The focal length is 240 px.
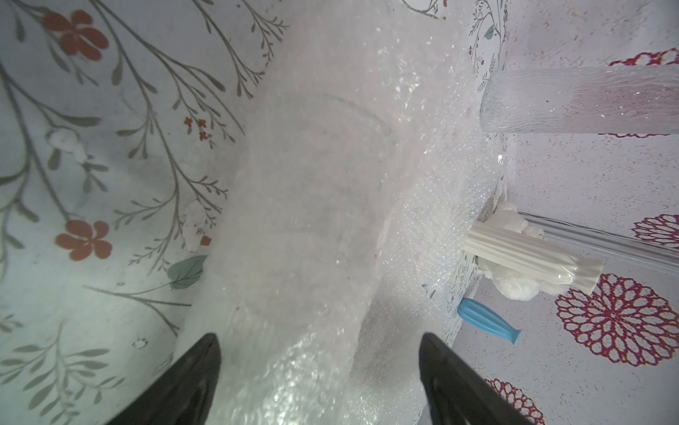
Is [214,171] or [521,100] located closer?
[214,171]

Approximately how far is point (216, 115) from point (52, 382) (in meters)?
0.14

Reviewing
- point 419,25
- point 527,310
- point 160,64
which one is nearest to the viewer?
point 160,64

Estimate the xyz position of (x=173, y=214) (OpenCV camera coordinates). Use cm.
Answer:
(-7.5, 0.2, 11.9)

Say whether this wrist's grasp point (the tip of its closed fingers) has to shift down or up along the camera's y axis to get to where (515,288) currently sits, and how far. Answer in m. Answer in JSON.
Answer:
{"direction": "down", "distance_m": 0.092}

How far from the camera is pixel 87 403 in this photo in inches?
4.58

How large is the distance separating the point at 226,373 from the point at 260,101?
0.515 feet

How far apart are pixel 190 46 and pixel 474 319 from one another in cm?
74.3

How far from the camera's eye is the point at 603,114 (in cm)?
28.1

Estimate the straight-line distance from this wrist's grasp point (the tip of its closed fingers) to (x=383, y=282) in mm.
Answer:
201

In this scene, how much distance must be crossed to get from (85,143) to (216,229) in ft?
0.21

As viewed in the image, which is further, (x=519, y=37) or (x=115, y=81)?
(x=519, y=37)

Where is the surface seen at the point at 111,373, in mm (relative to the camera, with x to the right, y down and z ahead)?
(-107, 77, 120)

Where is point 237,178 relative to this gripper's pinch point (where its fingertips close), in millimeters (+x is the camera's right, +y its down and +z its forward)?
(-49, -68, 40)

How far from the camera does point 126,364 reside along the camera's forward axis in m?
0.12

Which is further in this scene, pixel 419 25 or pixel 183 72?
pixel 419 25

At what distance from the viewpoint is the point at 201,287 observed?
13.9cm

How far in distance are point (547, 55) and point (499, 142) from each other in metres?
0.14

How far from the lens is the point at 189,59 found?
0.350ft

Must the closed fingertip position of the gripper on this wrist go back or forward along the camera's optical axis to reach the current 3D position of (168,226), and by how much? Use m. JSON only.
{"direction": "forward", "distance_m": 0.024}

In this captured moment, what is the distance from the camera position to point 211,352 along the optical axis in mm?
87

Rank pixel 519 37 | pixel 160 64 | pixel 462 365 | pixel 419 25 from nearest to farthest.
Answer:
pixel 462 365
pixel 160 64
pixel 419 25
pixel 519 37

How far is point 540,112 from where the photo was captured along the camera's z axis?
315 mm

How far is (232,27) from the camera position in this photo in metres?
0.11

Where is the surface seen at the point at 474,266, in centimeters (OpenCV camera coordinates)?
(38.7, 13.5, 60.6)

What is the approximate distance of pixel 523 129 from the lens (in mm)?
341
